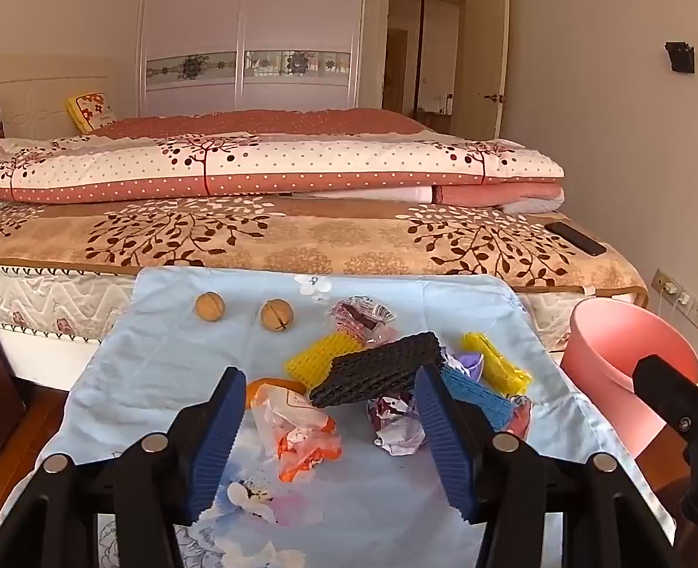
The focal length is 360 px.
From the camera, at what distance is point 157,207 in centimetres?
68.5

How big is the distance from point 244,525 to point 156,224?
1.901 ft

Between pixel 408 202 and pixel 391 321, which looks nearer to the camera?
pixel 391 321

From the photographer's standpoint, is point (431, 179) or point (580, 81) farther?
point (580, 81)

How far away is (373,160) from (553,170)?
456mm

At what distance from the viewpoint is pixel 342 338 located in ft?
1.24

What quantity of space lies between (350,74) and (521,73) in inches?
50.49

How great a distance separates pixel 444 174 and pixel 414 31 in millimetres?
3233

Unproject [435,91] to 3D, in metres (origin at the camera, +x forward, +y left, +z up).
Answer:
(3.308, -0.924, 1.987)

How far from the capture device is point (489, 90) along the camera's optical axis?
2.47 m

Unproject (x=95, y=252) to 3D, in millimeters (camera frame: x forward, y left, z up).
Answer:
(523, 447, 55)

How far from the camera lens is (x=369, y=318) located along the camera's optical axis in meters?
0.41

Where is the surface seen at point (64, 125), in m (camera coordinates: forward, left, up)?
(1.312, 1.472, 0.827)

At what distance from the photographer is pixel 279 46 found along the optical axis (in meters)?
2.22

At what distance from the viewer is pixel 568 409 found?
0.30 meters

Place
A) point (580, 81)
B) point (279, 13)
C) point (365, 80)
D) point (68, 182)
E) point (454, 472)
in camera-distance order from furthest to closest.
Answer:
1. point (365, 80)
2. point (279, 13)
3. point (580, 81)
4. point (68, 182)
5. point (454, 472)

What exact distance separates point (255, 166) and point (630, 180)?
167.8 cm

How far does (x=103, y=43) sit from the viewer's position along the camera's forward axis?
155.5 centimetres

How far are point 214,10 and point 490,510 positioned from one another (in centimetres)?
306.1

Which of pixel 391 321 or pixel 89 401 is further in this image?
pixel 391 321

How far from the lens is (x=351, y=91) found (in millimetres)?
2425

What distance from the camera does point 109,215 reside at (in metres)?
0.63

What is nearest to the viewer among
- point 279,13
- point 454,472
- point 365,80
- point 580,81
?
point 454,472
